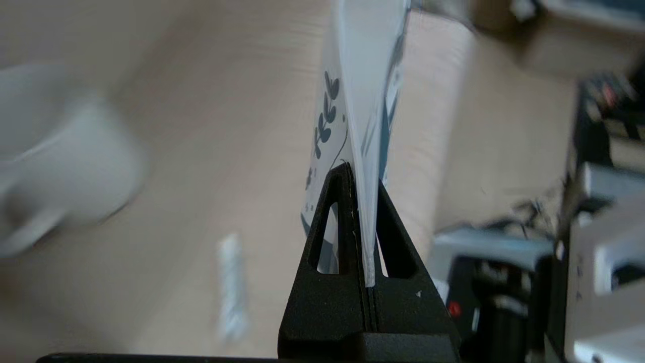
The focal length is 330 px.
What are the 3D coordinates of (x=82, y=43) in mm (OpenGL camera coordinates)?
(-267, 159, -371)

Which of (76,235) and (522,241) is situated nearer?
(76,235)

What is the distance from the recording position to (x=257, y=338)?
0.786 ft

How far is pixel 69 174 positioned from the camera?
241 millimetres

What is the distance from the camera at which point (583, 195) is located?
1.515 feet

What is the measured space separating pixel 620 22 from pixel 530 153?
51.7 cm

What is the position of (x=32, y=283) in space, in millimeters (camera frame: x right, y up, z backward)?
(-227, -78, -261)

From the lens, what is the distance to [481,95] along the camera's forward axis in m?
1.308

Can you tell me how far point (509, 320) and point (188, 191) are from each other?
2.557ft

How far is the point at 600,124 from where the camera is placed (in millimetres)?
523

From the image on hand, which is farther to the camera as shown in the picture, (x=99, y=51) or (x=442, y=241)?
(x=442, y=241)

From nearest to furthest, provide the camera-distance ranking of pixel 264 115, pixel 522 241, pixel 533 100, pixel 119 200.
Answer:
pixel 119 200 → pixel 264 115 → pixel 522 241 → pixel 533 100

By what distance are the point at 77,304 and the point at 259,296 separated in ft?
0.458

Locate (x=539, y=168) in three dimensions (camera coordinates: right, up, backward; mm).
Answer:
(788, 59, -1169)

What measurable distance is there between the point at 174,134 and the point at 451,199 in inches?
38.09

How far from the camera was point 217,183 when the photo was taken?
302mm

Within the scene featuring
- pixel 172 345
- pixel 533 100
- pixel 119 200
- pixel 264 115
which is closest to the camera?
pixel 172 345

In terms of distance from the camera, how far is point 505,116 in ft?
4.155

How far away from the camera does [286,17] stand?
1.377 ft

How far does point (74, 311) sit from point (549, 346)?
51.8cm

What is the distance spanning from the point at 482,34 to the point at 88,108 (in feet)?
5.406

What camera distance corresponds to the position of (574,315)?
0.390 metres

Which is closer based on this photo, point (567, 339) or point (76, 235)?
point (76, 235)
